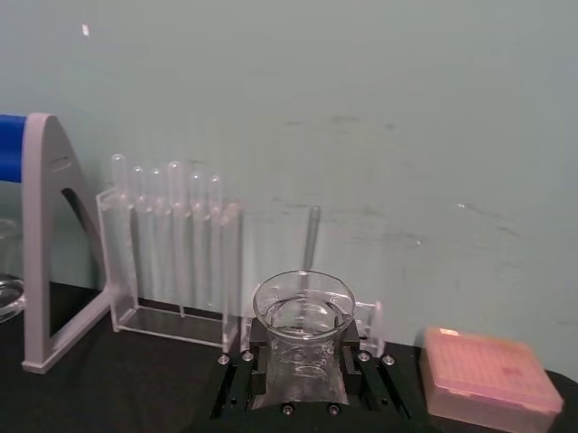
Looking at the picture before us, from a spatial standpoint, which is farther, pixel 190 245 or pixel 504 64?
pixel 190 245

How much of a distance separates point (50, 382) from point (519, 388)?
0.490 m

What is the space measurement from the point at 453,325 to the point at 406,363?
3.09 inches

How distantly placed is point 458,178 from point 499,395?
0.224 meters

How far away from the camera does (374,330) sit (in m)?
0.458

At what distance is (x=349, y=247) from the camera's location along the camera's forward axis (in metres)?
0.439

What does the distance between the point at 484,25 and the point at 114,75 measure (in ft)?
1.307

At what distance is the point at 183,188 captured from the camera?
39.8 centimetres

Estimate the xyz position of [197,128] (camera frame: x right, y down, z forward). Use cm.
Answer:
(-10.6, -10.5, 42.0)

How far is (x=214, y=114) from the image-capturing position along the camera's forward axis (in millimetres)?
410

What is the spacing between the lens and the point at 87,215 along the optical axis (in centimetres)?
43.7

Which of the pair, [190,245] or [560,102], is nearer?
[560,102]

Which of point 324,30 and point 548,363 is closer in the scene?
point 324,30

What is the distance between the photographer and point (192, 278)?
49.7 cm

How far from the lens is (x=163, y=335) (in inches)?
18.02

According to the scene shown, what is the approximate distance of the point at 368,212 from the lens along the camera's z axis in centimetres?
41.8

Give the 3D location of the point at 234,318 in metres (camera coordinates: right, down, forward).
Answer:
(-0.071, 0.138, 0.480)

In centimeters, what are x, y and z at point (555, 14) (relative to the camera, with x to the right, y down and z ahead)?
(24.3, -18.3, 32.0)

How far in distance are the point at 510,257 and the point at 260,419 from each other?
407 mm

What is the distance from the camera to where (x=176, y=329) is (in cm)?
46.8

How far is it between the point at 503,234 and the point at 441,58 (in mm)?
205
